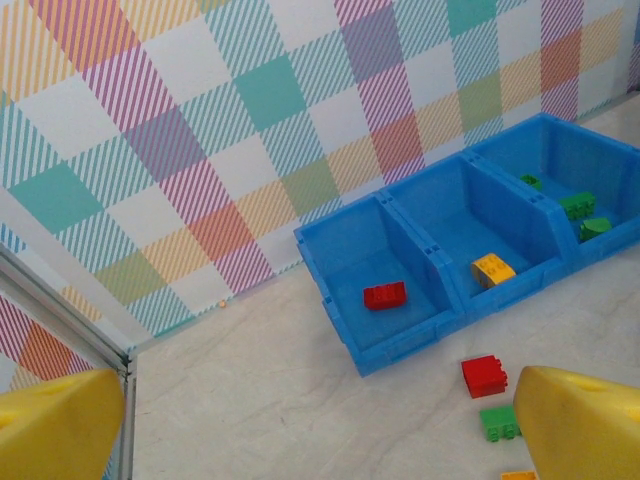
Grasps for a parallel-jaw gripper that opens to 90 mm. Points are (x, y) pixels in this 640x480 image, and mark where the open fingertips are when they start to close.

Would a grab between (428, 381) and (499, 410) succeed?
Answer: No

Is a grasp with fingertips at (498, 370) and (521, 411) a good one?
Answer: No

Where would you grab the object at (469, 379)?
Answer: [[459, 356], [514, 406]]

